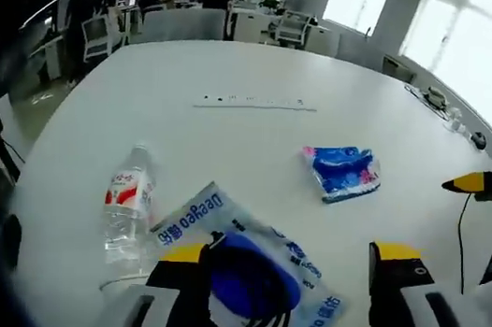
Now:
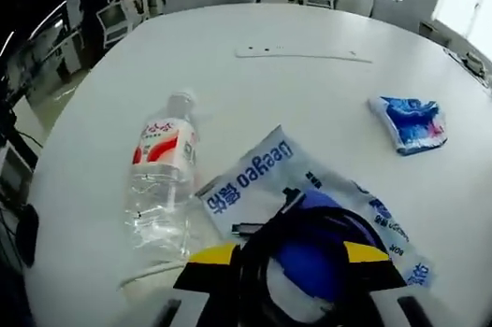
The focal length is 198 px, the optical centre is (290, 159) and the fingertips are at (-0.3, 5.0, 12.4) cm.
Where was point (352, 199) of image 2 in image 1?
[270, 241]
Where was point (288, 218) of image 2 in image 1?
[213, 252]
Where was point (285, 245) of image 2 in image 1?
[213, 272]
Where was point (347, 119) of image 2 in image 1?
[281, 169]
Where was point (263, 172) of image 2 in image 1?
[199, 217]
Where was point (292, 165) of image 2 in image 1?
[222, 213]
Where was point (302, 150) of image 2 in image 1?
[231, 201]
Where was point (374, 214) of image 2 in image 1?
[289, 254]
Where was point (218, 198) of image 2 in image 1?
[166, 234]
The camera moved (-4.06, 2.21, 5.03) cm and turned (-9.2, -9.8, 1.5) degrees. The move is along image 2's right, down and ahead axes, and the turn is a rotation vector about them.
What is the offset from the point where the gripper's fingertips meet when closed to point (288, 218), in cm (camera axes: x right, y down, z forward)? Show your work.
In image 1: (213, 252)
Lens distortion: too large to triangulate
Depth ≈ 13.4 cm
Right of the camera = (x - centre x) * depth / focal length = (288 - 290) * 13.4 / 198 = -0.1 cm
Down from the camera = (y - centre y) * depth / focal length = (218 - 159) * 13.4 / 198 = 4.0 cm
From the fingertips = (right, down, depth) - fingertips = (-0.1, 4.0, 13.4) - (-0.3, 5.0, 12.4) = (0.2, -1.0, 1.0) cm
Is that point where the fingertips would close? maybe
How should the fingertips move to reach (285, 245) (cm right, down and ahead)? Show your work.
In image 1: (213, 272)
Lens distortion: too large to triangulate
Depth ≈ 12.8 cm
Right of the camera ≈ -0.3 cm
Down from the camera ≈ 6.0 cm
From the fingertips = (right, down, depth) - fingertips = (-0.3, 6.0, 12.8) - (-0.3, 5.0, 12.4) = (0.0, 1.0, 0.4) cm
Is that point where the fingertips would close? yes
